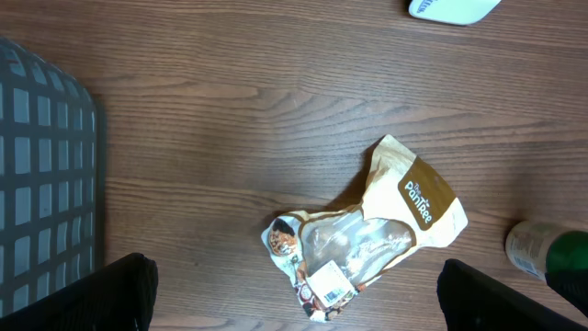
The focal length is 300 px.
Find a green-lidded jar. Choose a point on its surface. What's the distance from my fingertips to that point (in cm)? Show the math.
Where the fingertips would meet: at (292, 272), depth ≈ 9.5 cm
Green-lidded jar: at (546, 246), depth ≈ 32.0 cm
Ahead = object depth − fingertip depth = 32.0 − 9.5 = 22.5 cm
Right of the fingertips ≈ 27.3 cm
Down from the fingertips ≈ 5.3 cm
Distance = √(ahead² + right² + down²) = √(22.5² + 27.3² + 5.3²) = 35.8 cm
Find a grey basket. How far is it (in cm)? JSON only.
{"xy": [51, 114], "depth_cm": 23.8}
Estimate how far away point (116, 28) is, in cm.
34.7
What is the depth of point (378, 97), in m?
0.364
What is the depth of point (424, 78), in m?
0.366
